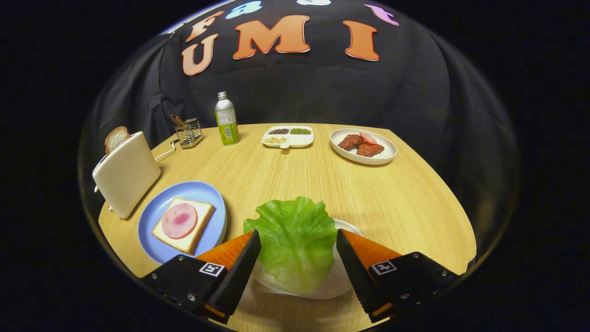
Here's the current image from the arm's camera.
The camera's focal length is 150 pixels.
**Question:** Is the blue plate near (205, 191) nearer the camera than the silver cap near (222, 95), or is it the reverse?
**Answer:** It looks like the blue plate is nearer.

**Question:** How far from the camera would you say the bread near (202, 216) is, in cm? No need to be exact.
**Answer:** Depth: 20 cm.

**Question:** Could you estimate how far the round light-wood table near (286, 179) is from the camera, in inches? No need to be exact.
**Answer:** That's 12 in.

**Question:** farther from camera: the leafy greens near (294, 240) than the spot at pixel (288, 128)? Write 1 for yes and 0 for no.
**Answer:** 0

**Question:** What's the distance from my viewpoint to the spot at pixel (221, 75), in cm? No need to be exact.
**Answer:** The spot at pixel (221, 75) sits about 54 cm away.

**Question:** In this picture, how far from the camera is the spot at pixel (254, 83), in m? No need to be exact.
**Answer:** Depth: 0.57 m.

